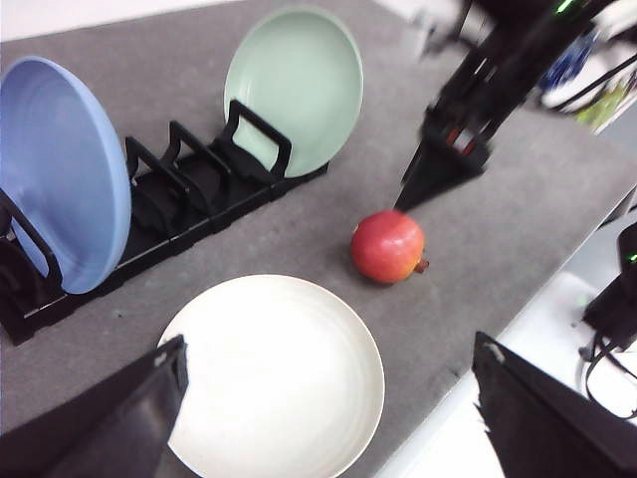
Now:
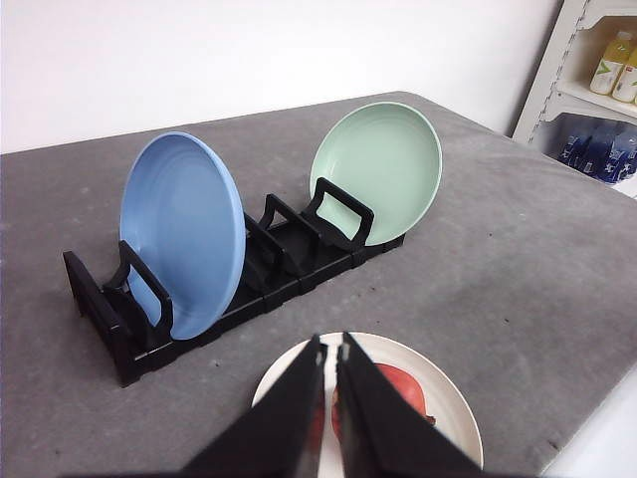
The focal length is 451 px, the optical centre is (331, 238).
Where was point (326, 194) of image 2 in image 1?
[241, 119]
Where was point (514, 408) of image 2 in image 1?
[421, 339]
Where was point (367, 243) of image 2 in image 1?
[286, 174]
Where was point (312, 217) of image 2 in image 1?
[227, 144]
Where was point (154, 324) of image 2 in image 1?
[45, 275]
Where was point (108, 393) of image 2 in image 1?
[0, 353]
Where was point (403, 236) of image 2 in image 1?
[326, 164]
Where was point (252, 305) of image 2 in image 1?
[156, 249]
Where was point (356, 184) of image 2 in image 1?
[275, 107]
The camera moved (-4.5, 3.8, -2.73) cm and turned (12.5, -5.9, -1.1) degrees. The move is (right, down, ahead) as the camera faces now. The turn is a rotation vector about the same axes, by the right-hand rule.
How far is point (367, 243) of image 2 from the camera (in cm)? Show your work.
Same point in image 1: (286, 174)
Lens distortion: small
Without the rotation = (286, 174) rotated by (-12.5, 5.9, 1.1) degrees = (333, 273)
Shift in x = 333 - 367 = -34 px
Pixels from centre = 333 - 331 = 2 px
Depth = (focal length * move right - pixels from centre * move ahead) / shift = (451 * (-4.5) - 2 * (-2.73)) / (-34) = (-2029.5 - (-5.46)) / (-34) = -2024.04 / (-34) = 59.5 cm
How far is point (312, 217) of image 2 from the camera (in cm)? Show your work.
Same point in image 1: (227, 144)
Lens distortion: small
Without the rotation = (227, 144) rotated by (-12.5, 5.9, 1.1) degrees = (278, 243)
Shift in x = 278 - 312 = -34 px
Pixels from centre = 278 - 331 = -53 px
Depth = (focal length * move right - pixels from centre * move ahead) / shift = (451 * (-4.5) - (-53) * (-2.73)) / (-34) = (-2029.5 - 144.69) / (-34) = -2174.19 / (-34) = 63.9 cm
